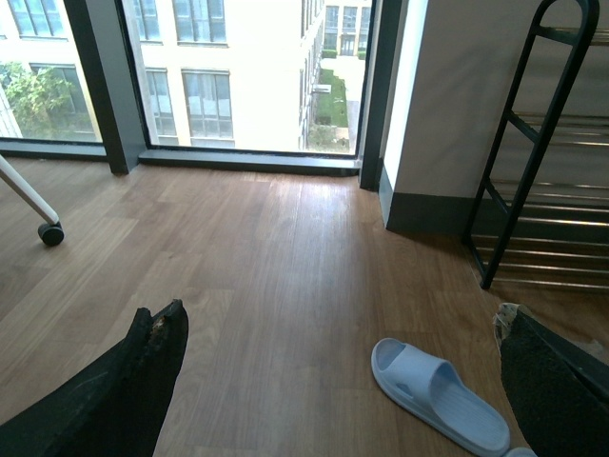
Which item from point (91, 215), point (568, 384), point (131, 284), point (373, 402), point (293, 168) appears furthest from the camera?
point (293, 168)

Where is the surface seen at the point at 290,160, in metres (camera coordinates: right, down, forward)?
(-0.048, -0.267, 1.385)

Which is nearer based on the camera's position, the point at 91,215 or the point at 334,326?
the point at 334,326

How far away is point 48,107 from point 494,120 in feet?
5.08

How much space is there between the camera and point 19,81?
4.589 ft

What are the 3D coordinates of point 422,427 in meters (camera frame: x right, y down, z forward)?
(0.183, 0.297, 0.579)

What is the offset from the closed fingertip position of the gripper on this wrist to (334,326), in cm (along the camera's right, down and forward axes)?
(5.0, 15.8, 63.6)

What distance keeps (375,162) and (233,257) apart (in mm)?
589

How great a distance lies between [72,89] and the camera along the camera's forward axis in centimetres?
139.5

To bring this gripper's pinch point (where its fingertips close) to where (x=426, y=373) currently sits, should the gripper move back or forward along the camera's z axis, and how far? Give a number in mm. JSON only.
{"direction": "forward", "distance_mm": 492}

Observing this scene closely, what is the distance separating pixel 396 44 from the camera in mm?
1015

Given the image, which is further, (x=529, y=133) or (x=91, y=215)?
(x=91, y=215)

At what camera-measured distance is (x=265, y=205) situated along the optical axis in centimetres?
112.1

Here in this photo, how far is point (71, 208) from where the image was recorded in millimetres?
1104

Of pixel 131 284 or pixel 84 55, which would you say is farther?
pixel 84 55

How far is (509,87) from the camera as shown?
2.594 feet

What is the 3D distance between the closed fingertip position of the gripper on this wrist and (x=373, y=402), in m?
0.58

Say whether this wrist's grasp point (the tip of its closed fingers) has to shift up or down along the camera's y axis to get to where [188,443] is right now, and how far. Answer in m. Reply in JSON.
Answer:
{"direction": "down", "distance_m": 0.287}

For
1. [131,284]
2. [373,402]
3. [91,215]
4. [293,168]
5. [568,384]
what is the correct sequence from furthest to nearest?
1. [293,168]
2. [91,215]
3. [131,284]
4. [373,402]
5. [568,384]

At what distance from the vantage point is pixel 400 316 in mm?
757

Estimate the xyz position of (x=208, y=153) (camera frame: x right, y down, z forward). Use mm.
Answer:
(-362, -305, 1443)

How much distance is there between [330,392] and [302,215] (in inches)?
21.49

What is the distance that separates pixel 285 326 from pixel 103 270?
460 mm

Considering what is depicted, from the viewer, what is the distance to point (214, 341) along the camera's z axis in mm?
705

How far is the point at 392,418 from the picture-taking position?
59.0 centimetres

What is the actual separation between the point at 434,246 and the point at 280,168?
0.64 meters

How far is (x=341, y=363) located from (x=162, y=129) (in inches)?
47.77
